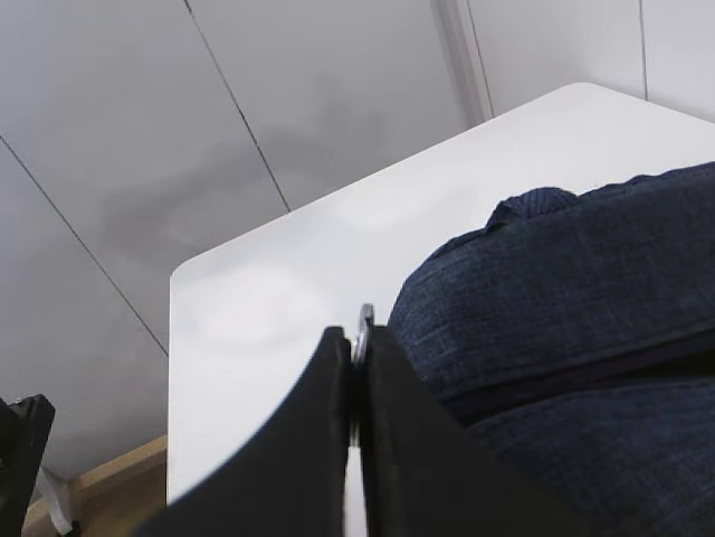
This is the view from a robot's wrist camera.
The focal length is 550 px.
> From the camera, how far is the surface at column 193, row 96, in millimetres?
1009 mm from the camera.
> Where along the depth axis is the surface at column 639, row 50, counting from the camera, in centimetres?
The camera is 62.0 cm from the surface at column 639, row 50.
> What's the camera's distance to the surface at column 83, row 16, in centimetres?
90.0 cm from the camera.
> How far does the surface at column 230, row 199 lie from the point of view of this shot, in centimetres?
The camera is 113.1 cm from the surface at column 230, row 199.
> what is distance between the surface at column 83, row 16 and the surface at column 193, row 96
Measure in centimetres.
About 20.8 cm, straight-line.
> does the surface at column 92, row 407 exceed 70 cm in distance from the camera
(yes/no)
Yes.
